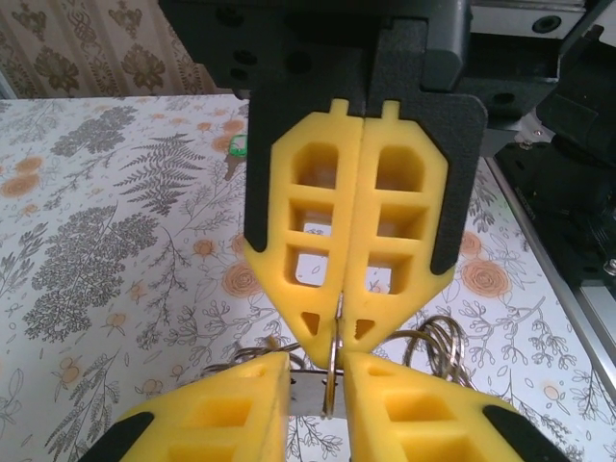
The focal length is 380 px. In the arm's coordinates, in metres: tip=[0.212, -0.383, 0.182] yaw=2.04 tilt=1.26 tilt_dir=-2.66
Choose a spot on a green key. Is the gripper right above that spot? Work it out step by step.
Green key: at (238, 146)
Going straight down, the gripper lands at: (318, 368)
Error right in the picture ≈ -0.100 m
Error up in the picture ≈ 0.359 m
Picture right, in the arm's axes = (cos(yaw), sin(yaw)) = (cos(2.04), sin(2.04)) = (-0.452, 0.892)
Picture up, in the arm's axes = (-sin(yaw), cos(yaw)) = (-0.892, -0.452)
Move = error right · picture right + error up · picture up = -0.100 · (-0.452, 0.892) + 0.359 · (-0.892, -0.452) = (-0.275, -0.251) m
New position = tip + move = (0.212, -0.383) + (-0.275, -0.251) = (-0.063, -0.634) m
Distance to move = √((-0.275)² + (-0.251)²) = 0.372 m
Lined up (within 0.02 m)? 0.372 ≥ 0.02, so no
